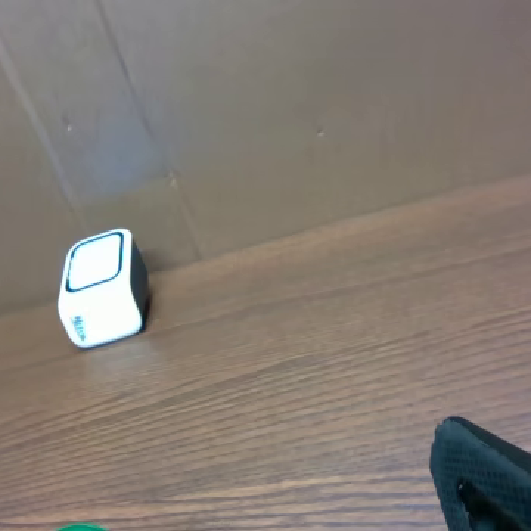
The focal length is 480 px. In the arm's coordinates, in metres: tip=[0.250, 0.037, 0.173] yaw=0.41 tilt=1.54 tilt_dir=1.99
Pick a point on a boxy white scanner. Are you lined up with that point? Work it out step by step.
Boxy white scanner: at (102, 288)
Going straight down, the gripper lands: below the image
Offset right in the image ≈ -0.172 m
Offset up in the image ≈ 0.389 m
Image right, in the arm's axes = (cos(yaw), sin(yaw)) = (cos(0.41), sin(0.41)) = (0.917, 0.399)
Image up, in the arm's axes = (-sin(yaw), cos(yaw)) = (-0.399, 0.917)
Move = offset right × image right + offset up × image up = -0.172 × (0.917, 0.399) + 0.389 × (-0.399, 0.917) = (-0.313, 0.288) m
New position = tip + move = (0.250, 0.037) + (-0.313, 0.288) = (-0.063, 0.325) m
Distance to move = √((-0.313)² + 0.288²) = 0.425 m
Lined up (within 0.02 m)? 0.425 ≥ 0.02, so no
